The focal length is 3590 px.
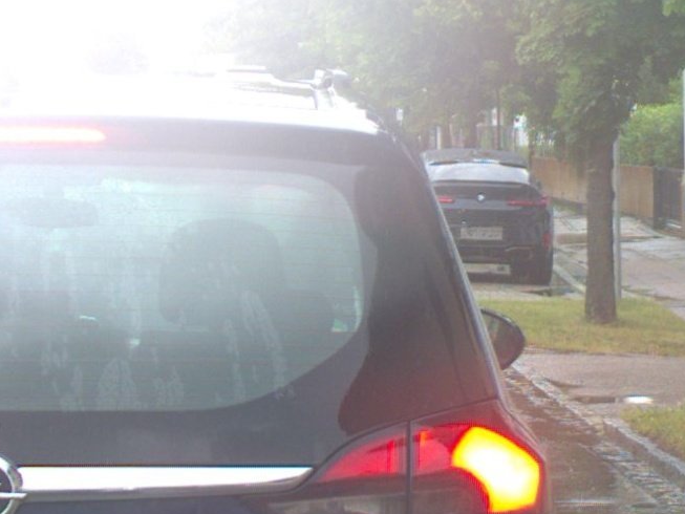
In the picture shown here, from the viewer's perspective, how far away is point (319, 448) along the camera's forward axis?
505cm

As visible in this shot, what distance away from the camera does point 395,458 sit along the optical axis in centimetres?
500

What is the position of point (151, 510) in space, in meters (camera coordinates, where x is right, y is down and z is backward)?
(-0.27, 0.35, -5.02)

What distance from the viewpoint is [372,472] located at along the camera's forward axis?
5.03m

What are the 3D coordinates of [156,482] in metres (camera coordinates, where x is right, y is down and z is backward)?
(-0.26, 0.31, -5.00)

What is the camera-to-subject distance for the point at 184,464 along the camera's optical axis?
16.7 feet

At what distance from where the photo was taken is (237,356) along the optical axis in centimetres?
509

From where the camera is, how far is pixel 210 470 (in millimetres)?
5032

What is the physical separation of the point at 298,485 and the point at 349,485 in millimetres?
86

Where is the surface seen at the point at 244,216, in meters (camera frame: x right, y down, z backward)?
(-0.14, -0.06, -5.10)

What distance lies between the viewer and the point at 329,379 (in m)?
5.17

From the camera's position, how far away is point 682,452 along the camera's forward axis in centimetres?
1797

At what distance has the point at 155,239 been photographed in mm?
5027
